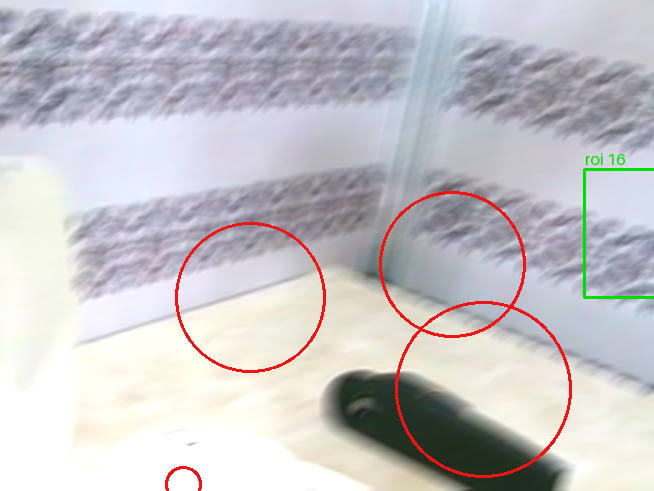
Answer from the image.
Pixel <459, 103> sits 36.2 inches from the camera.
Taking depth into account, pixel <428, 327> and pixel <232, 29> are 12.3 inches apart.
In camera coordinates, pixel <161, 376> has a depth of 24.3 inches.
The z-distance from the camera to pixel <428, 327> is 31.8 inches.
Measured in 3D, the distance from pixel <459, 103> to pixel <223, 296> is 12.5 inches.
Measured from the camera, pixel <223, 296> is 30.7 inches away.
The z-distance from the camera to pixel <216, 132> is 27.9 inches.
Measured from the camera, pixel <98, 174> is 24.2 inches away.
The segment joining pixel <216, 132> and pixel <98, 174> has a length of 4.9 inches.
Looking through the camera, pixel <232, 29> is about 27.1 inches away.
